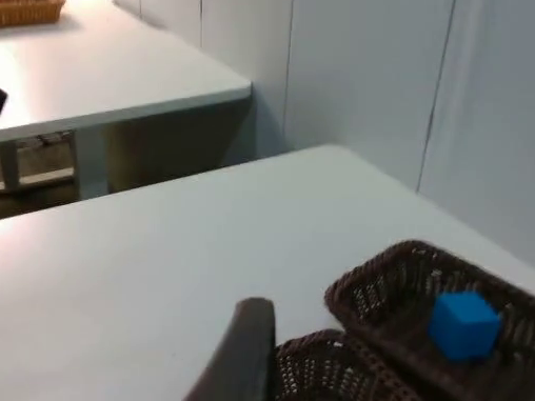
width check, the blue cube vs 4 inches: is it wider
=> nope
